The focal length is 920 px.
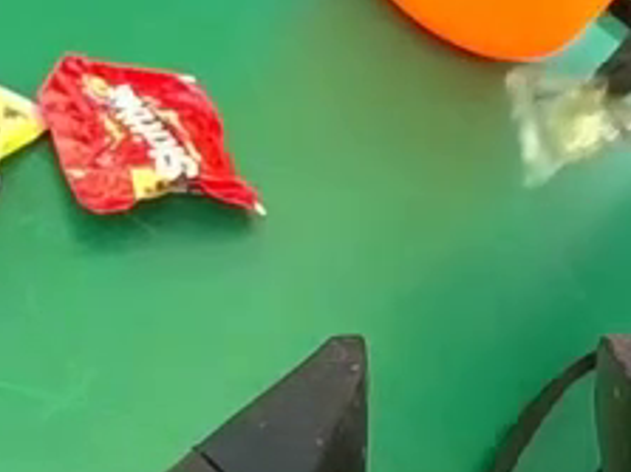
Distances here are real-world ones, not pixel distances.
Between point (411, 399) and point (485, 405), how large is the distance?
32mm

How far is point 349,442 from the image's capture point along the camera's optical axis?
0.292 ft

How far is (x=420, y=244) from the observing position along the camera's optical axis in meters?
0.373

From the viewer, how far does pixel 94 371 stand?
0.891 ft

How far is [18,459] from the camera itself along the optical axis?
9.63 inches

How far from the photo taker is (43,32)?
0.359 m

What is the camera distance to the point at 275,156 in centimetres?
37.0

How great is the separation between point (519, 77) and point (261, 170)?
20.6cm

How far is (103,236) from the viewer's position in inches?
12.02

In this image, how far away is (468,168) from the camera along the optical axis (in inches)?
16.72

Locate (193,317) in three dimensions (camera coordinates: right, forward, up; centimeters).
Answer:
(-3.9, 29.9, -2.6)

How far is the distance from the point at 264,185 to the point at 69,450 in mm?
138

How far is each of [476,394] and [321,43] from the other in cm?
19.2

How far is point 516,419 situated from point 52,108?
199mm

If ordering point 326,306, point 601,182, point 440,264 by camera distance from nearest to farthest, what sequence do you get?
point 326,306 < point 440,264 < point 601,182

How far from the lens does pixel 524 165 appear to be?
44.8cm

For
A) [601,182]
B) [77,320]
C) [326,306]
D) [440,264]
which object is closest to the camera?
[77,320]

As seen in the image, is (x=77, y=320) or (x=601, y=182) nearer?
(x=77, y=320)

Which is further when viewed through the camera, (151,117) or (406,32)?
(406,32)

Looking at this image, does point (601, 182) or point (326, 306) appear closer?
point (326, 306)

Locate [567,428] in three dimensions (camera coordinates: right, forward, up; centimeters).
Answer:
(9.5, 34.1, -7.2)

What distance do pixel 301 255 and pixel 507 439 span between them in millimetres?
99

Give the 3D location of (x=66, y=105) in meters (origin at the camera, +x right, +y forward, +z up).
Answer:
(-0.087, 0.326, 0.046)
